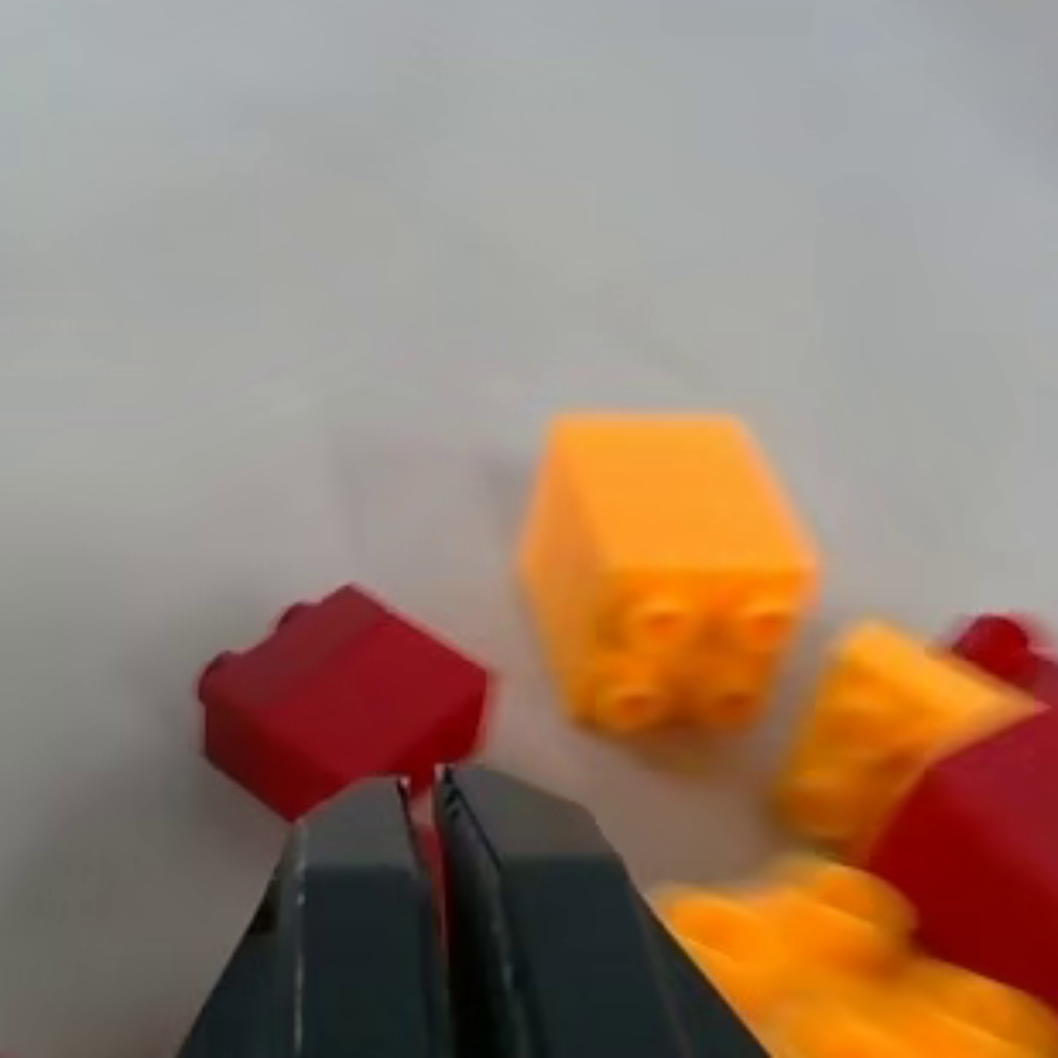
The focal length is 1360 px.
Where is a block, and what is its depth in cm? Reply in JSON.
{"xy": [669, 563], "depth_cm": 18.5}
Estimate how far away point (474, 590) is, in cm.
22.2
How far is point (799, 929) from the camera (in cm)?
14.0
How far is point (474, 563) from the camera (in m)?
0.226
